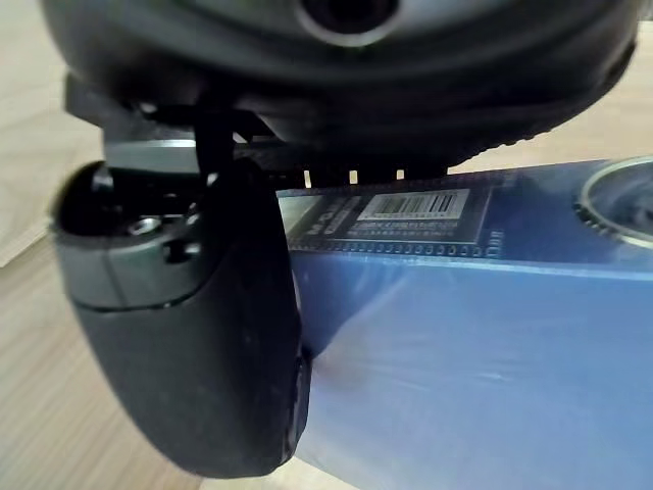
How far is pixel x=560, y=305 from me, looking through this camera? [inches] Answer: Looks like 2.4 inches.
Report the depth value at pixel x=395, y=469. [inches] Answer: 5.0 inches, roughly.
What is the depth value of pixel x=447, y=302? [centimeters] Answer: Its depth is about 7.1 centimeters.
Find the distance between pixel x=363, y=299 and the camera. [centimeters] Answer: 8.1 centimeters from the camera.
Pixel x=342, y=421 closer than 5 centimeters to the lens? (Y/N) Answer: N.
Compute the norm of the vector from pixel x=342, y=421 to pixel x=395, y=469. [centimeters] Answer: Straight line: 3.4 centimeters.
